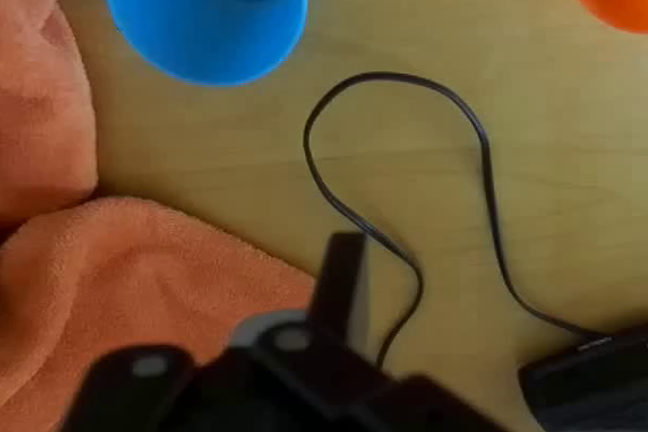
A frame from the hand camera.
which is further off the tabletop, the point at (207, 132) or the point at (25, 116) point at (25, 116)
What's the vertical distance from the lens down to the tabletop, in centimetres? 38.2
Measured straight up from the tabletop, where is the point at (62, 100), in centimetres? 2.7
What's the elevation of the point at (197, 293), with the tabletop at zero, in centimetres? 2.1
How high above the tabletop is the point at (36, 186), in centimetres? 2.5
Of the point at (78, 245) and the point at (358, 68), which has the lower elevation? point at (358, 68)
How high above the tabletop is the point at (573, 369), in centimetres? 2.3
